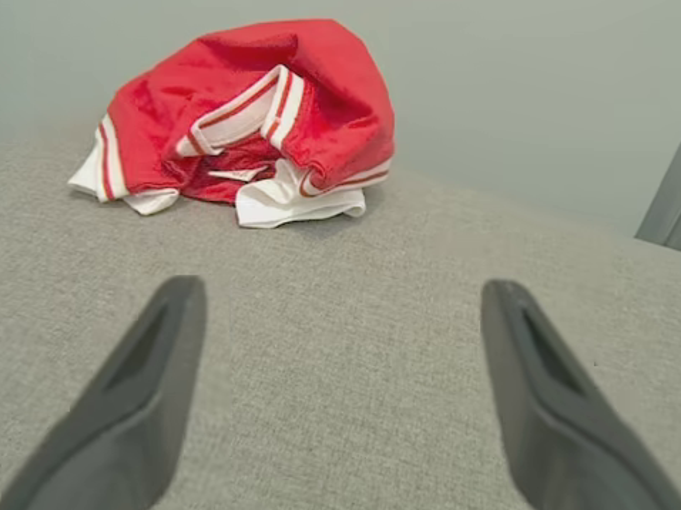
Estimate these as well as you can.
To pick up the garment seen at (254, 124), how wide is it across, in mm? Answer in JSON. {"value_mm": 174}
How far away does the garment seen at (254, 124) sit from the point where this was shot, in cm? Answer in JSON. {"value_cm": 40.9}
